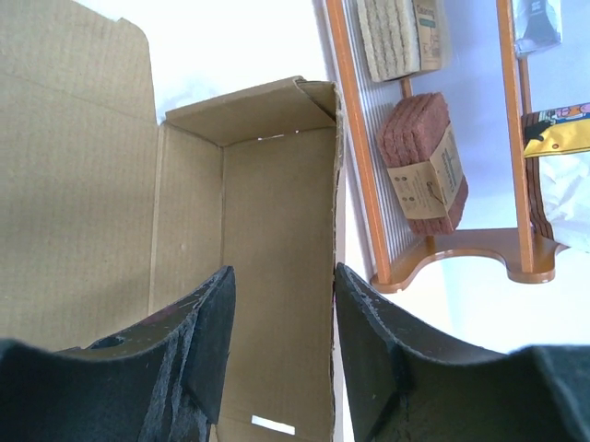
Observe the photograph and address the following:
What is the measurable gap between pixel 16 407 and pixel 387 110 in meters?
0.480

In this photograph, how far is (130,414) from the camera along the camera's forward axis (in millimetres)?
55

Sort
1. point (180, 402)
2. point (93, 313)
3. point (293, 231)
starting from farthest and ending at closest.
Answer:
point (293, 231)
point (93, 313)
point (180, 402)

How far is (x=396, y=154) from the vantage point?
0.401 meters

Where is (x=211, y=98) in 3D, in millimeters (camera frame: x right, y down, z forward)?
(-44, -66, 191)

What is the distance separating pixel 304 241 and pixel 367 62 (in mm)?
293

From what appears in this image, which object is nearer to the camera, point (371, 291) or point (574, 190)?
point (371, 291)

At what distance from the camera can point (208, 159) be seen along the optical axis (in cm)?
23.9

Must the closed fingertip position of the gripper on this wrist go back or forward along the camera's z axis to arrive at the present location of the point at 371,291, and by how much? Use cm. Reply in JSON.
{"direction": "back", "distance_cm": 3.5}

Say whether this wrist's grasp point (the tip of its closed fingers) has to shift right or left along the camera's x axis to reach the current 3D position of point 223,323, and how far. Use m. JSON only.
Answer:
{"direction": "left", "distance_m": 0.019}

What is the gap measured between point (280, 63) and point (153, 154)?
157 mm

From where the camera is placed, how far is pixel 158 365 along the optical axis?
6.0cm

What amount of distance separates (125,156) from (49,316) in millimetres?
87

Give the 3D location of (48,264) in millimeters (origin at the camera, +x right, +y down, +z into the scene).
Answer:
(-112, 18, 162)

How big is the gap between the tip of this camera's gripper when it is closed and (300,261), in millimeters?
57

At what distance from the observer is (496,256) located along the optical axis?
0.404 m

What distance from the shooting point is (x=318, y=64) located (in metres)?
0.356

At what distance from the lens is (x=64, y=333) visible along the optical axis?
6.53 inches

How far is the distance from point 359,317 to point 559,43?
0.393 metres

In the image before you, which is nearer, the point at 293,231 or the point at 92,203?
the point at 92,203

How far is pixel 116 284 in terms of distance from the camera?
0.186 meters

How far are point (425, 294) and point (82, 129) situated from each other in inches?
20.75

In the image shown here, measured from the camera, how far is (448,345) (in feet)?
0.237

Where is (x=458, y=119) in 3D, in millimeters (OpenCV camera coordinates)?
(258, -166, 566)

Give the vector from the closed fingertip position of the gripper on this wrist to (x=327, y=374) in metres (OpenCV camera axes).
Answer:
(0.021, 0.061, 0.045)

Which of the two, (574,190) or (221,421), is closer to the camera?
(221,421)

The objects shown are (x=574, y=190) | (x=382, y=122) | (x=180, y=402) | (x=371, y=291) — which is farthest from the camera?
(x=382, y=122)
